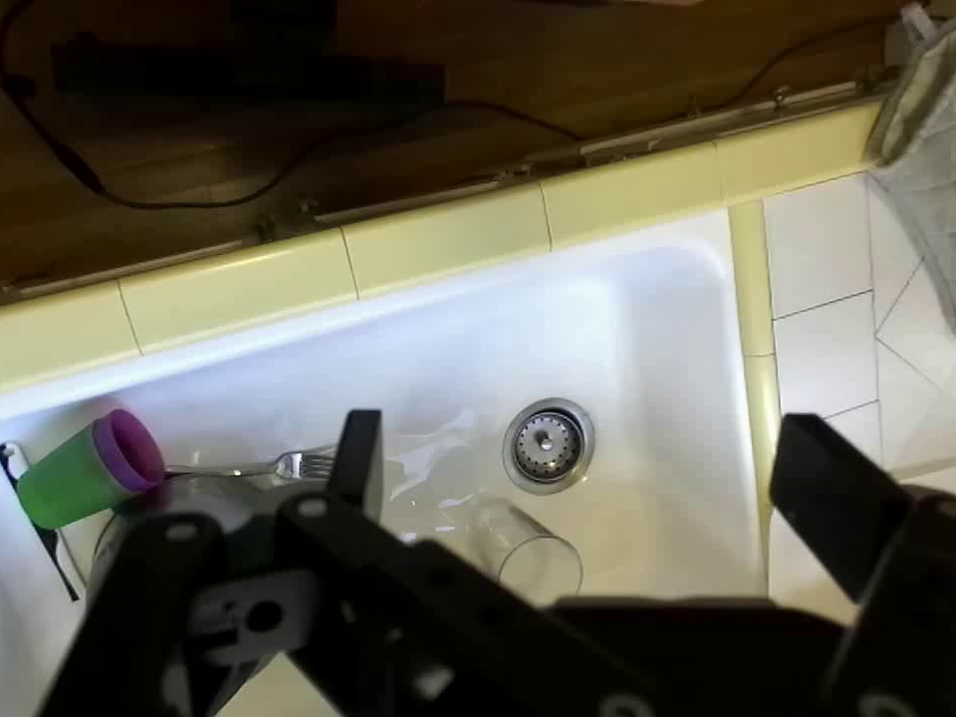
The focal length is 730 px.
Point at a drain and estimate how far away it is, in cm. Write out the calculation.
Location: (550, 429)
Opposite edges: (548, 398), (548, 493)
Apparent span = 493 - 398 = 95 px
Physical span ≈ 11.1 cm
Depth = focal length · physical span / apparent span = 730 · 11.1 / 95 = 85.3 cm
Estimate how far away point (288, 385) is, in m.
0.72
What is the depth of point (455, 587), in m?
0.09
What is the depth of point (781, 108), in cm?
64.1
